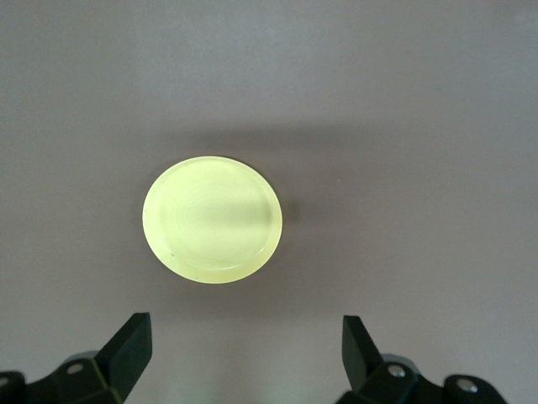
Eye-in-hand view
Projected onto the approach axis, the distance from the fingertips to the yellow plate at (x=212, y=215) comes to 29 cm.
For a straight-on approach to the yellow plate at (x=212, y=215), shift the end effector 7 cm to the left and 1 cm up.
